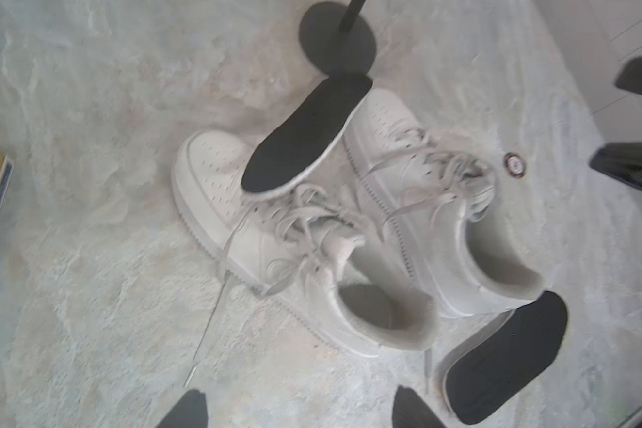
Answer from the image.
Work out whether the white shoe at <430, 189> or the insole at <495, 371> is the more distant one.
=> The insole
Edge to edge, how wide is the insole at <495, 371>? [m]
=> 0.070 m
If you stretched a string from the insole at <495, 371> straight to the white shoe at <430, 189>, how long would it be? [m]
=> 0.227 m
